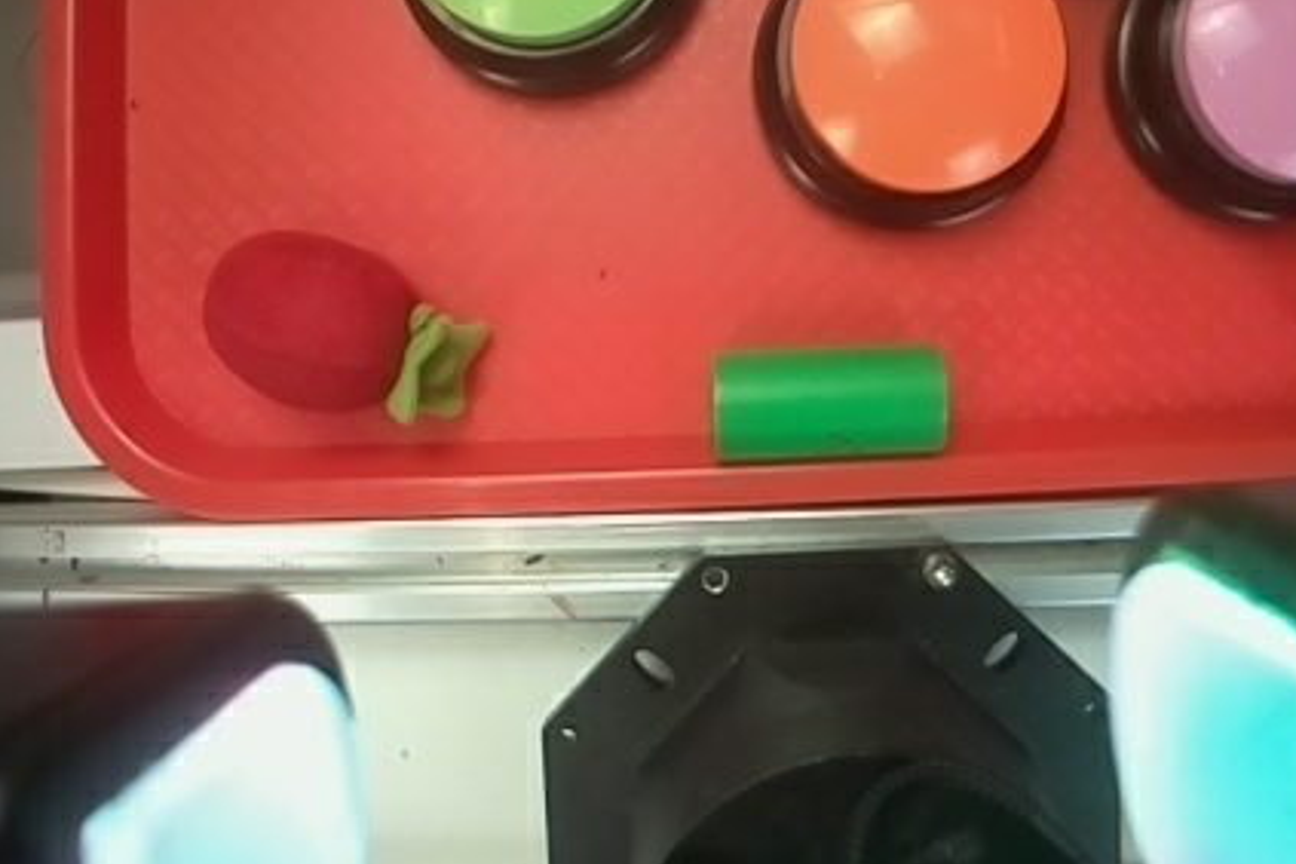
The estimate for the length of the red plush fruit is 0.07 m.
In the depth comparison of the tray and the red plush fruit, the closer one is the red plush fruit.
The real-world width of the red plush fruit is close to 0.04 m.
